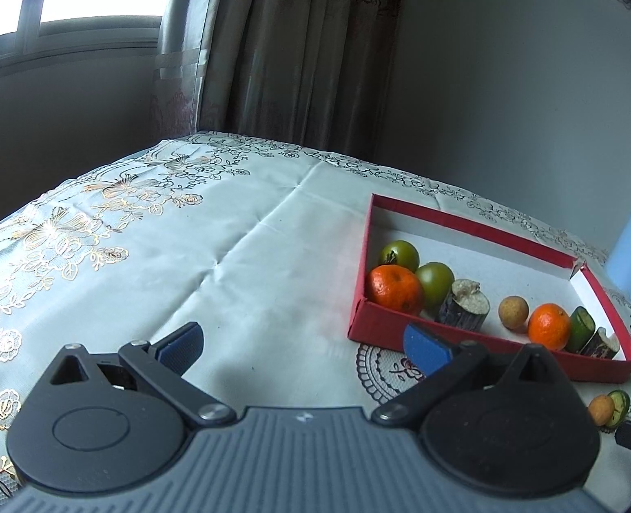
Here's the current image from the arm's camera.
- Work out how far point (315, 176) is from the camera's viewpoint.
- Roughly 43.0 cm.
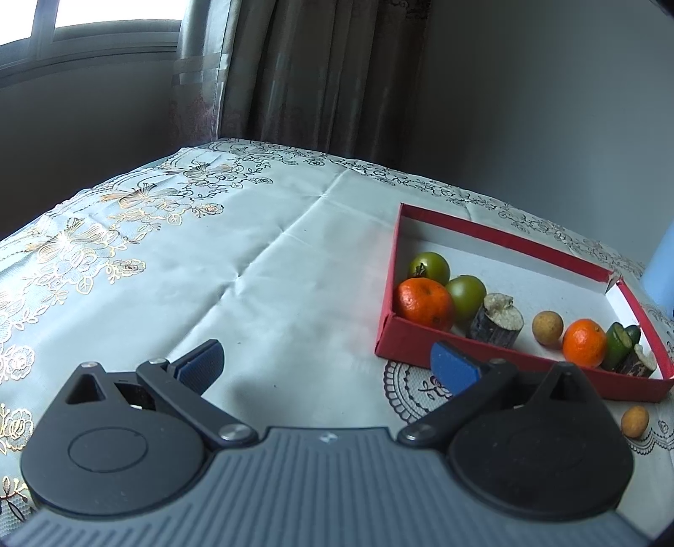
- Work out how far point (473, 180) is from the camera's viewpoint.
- Roughly 106.7 cm.
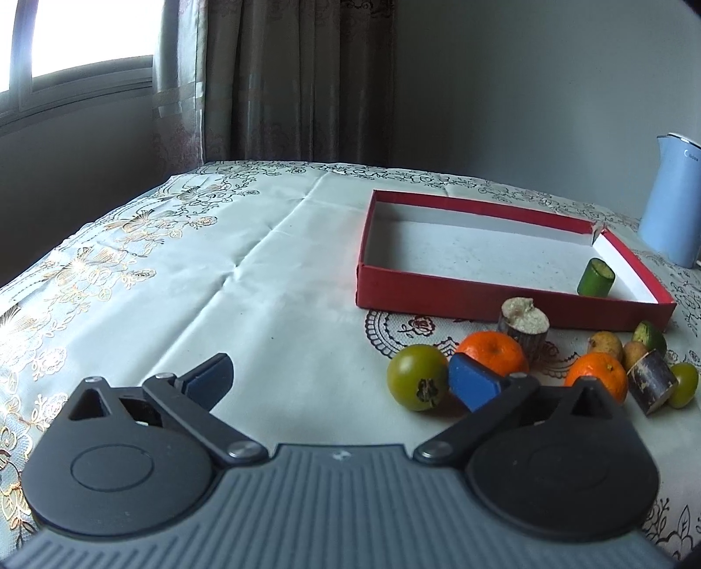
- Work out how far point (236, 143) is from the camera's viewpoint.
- Roughly 70.4 cm.
